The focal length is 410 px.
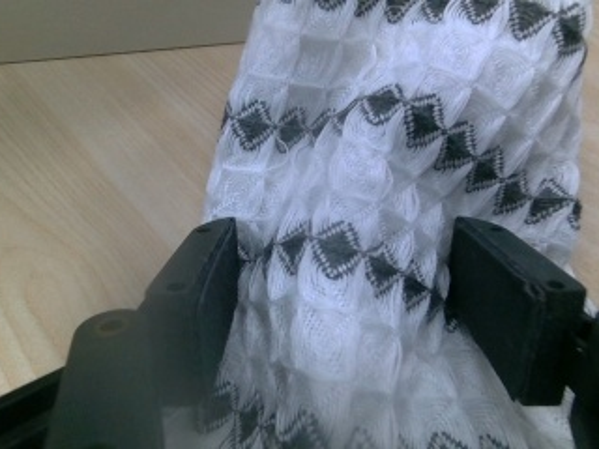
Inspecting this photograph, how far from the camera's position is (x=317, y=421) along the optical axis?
0.235ft

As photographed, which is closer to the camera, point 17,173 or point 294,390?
point 294,390

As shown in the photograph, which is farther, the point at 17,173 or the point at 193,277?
the point at 17,173

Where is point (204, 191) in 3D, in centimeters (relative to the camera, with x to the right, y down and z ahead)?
(-3.0, -1.0, 12.9)

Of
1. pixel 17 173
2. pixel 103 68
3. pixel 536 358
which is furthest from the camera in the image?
pixel 103 68

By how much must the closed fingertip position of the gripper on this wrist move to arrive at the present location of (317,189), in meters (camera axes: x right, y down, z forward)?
(-0.008, -0.013, -0.030)

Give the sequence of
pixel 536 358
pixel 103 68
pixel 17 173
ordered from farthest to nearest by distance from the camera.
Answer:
pixel 103 68 > pixel 17 173 > pixel 536 358

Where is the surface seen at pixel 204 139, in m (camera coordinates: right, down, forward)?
(-0.032, -0.029, 0.139)

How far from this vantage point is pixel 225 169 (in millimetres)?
99

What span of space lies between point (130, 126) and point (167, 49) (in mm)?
40

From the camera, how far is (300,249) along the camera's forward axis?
0.259 feet

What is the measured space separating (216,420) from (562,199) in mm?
90

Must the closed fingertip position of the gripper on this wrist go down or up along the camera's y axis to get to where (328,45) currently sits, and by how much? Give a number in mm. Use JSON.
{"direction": "up", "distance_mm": 47}

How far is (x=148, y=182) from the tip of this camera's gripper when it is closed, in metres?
0.066

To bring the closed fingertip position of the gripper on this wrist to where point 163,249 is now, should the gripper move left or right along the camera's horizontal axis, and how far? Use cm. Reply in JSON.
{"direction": "left", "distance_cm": 5.1}

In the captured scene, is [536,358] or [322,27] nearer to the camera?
[536,358]

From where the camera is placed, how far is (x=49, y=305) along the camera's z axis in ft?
0.378

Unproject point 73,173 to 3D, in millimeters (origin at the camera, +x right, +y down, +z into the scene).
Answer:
(-75, -17, 136)

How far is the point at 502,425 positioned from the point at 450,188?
0.159 feet

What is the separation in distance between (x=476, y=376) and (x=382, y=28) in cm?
7.6

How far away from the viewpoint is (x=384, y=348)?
0.073m

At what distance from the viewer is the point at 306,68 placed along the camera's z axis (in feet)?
0.307

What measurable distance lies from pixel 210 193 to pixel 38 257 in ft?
0.205

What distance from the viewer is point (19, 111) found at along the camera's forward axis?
0.151 m

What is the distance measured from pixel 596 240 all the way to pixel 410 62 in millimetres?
79

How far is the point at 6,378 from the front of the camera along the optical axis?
10.7 cm

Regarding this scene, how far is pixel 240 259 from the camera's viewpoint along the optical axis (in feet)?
0.310
